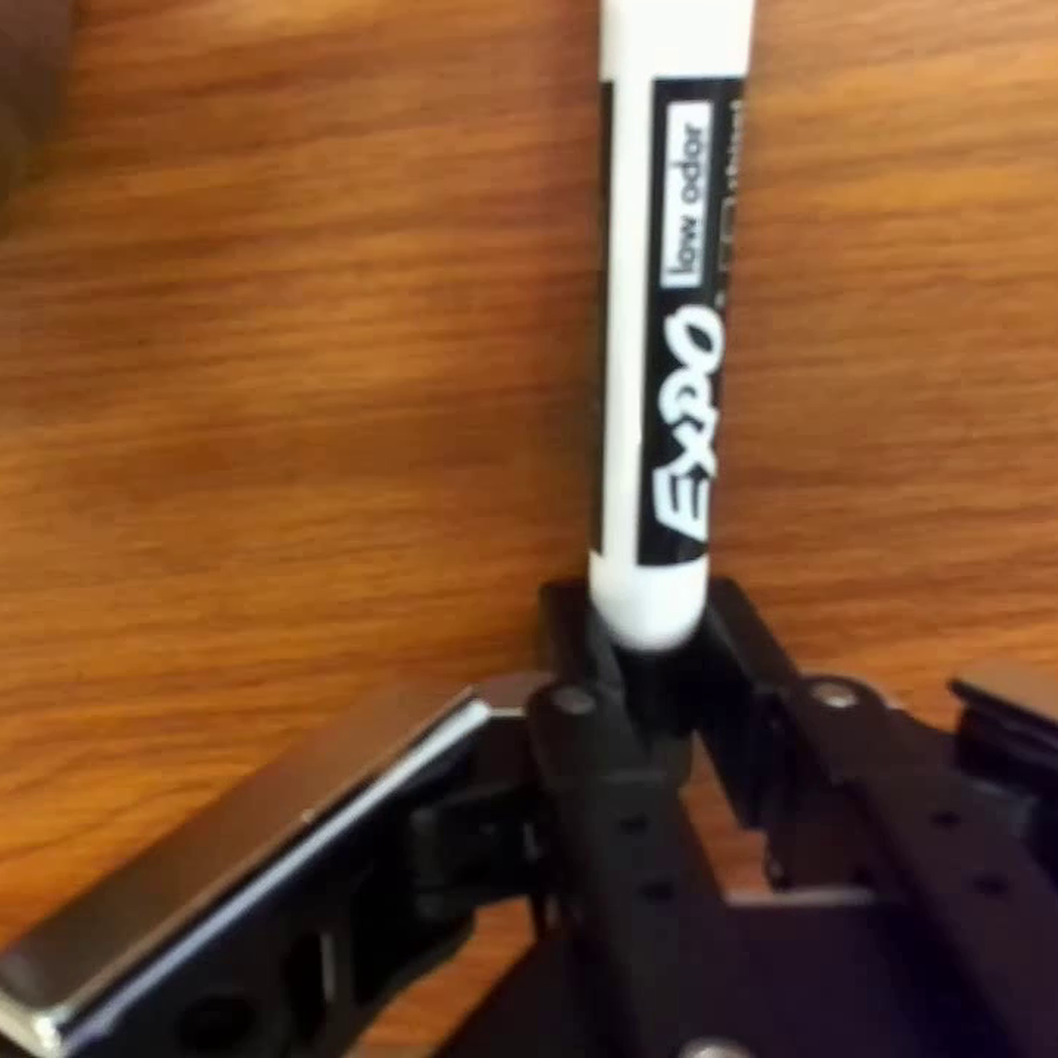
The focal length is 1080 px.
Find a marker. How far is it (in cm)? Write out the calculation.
Pixel: (660, 350)
Edge pixels: (603, 323), (725, 327)
Apparent size = sqrt((725 - 603)^2 + (327 - 323)^2) = 122 px
Real size: about 1.5 cm
Depth = focal length * real size / apparent size = 1080 * 1.5 / 122 = 13.3 cm
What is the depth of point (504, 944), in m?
0.205
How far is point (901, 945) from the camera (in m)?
0.088
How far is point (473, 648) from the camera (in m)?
0.182
